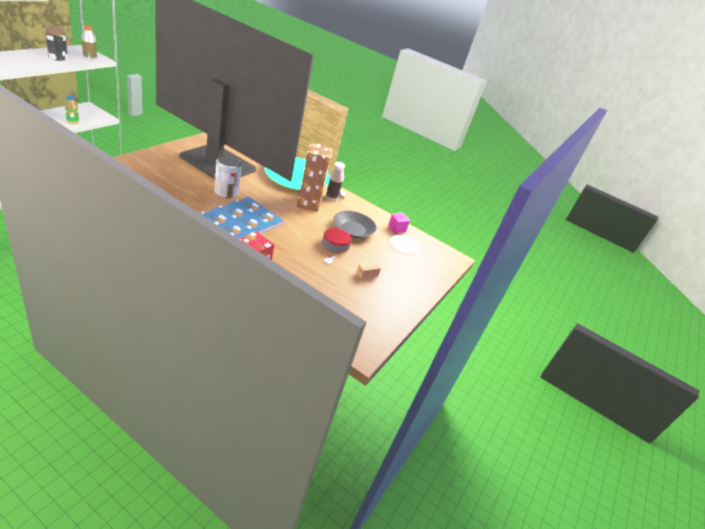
From where the picture was taken, the block @ (399, 223) is about 1.6 m away.
The can @ (336, 240) is at a depth of 1.4 m.
The camera is separated from the book @ (243, 217) by 1.4 m.
Measured from the camera, the point at (223, 197) is 1.5 m away.
Measured from the camera, the plate @ (355, 223) is 1.6 m away.
As far as I can tell, the point at (545, 498) is 1.7 m from the camera.
The plate @ (355, 223) and the can @ (336, 240) sit about 0.2 m from each other.
